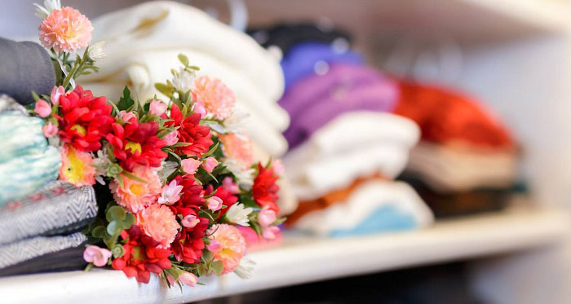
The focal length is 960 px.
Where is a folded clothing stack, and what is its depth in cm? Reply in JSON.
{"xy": [343, 138], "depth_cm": 158.1}
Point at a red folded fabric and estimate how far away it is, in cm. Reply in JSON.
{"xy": [450, 116], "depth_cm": 185.7}
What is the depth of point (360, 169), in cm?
163.6
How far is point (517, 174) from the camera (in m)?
2.101
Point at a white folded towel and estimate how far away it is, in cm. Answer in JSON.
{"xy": [367, 208], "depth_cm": 162.0}
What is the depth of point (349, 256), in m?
1.457
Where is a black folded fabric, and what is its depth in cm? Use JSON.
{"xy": [460, 199], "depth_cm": 189.0}
